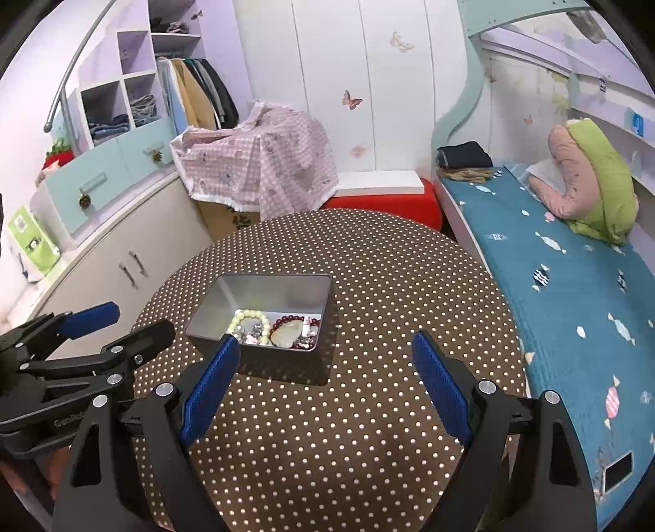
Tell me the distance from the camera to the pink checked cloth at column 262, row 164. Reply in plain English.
The distance from the camera to the pink checked cloth at column 262, row 164 comes out to 90.2 cm.
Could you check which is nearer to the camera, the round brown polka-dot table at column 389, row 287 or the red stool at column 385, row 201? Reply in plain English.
The round brown polka-dot table at column 389, row 287 and the red stool at column 385, row 201 differ in depth, and the closer of them is the round brown polka-dot table.
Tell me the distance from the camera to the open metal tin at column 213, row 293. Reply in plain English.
The open metal tin at column 213, row 293 sits 28.6 cm from the camera.
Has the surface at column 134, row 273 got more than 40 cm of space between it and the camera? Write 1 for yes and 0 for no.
1
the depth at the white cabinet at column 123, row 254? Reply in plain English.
The white cabinet at column 123, row 254 appears at a camera distance of 72.3 cm.
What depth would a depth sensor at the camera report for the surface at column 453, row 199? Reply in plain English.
The surface at column 453, row 199 appears at a camera distance of 113.1 cm.
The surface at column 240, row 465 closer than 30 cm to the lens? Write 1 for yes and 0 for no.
1
